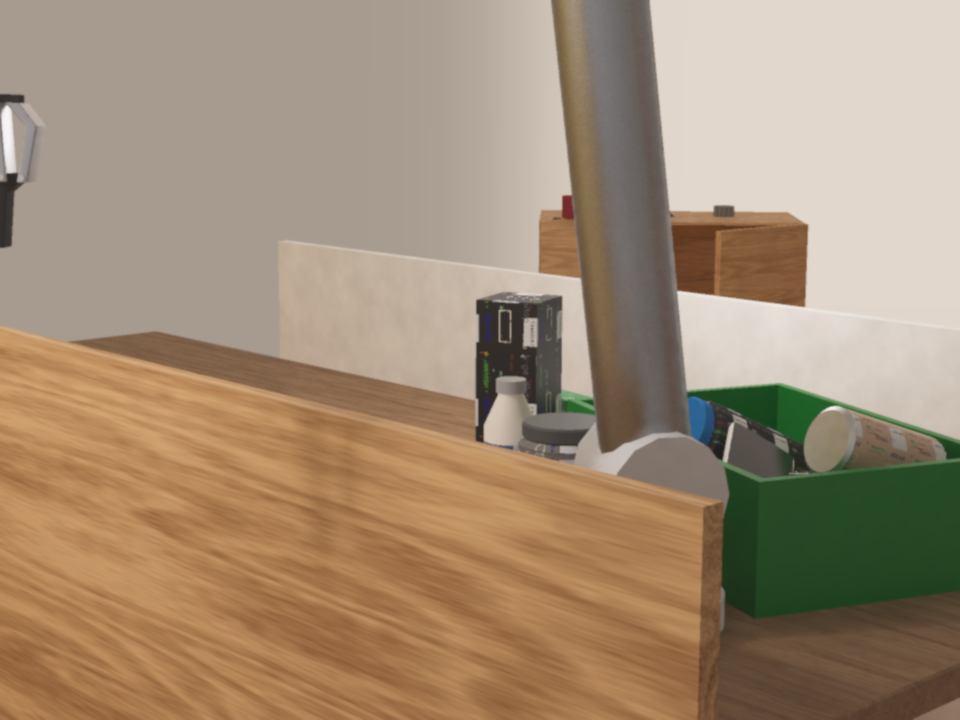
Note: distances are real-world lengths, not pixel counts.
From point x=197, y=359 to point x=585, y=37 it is 1.52 m.
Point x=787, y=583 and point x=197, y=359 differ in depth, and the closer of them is point x=787, y=583.
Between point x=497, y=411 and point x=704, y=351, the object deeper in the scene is point x=704, y=351.
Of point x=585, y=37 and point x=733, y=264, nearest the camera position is point x=585, y=37.
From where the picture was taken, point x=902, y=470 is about 1.45 m away.
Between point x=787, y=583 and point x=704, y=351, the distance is 0.99 m.
